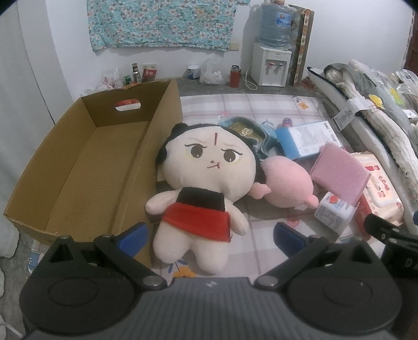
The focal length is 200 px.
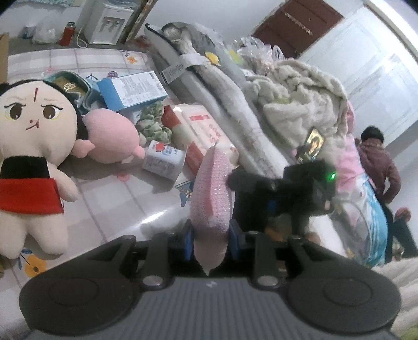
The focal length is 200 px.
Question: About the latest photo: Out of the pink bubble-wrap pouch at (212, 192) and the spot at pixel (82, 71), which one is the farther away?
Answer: spot at pixel (82, 71)

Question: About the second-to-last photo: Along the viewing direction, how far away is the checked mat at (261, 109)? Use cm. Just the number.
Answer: 49.8

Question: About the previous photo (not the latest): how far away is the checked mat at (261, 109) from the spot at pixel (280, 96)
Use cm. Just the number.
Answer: 10.8

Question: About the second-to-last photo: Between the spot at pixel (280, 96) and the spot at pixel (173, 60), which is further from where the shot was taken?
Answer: spot at pixel (173, 60)

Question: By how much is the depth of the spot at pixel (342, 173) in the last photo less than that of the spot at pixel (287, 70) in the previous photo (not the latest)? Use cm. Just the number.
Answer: 78.3

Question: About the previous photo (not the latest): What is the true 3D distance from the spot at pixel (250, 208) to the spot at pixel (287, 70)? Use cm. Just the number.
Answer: 161.3

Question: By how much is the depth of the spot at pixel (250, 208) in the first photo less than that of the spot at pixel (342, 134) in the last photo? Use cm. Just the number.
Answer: 26.5

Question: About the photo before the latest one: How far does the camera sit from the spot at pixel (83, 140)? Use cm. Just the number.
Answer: 41.6

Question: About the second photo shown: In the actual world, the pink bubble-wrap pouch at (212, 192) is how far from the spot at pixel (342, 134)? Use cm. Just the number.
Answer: 68.9

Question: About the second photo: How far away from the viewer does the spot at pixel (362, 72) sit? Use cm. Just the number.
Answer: 161.9

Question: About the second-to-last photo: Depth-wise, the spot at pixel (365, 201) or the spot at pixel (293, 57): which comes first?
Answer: spot at pixel (365, 201)

